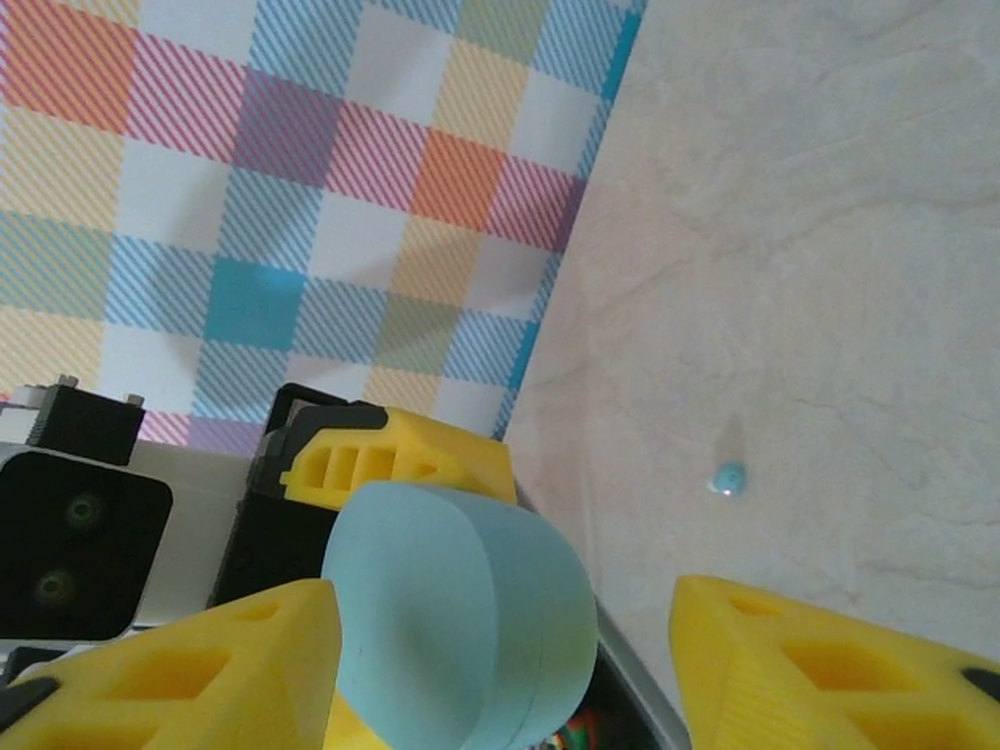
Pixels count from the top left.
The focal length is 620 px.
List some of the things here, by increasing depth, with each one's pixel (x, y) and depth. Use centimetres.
1. small blue bead: [730, 478]; 39.6 cm
2. plaid cloth: [208, 207]; 58.1 cm

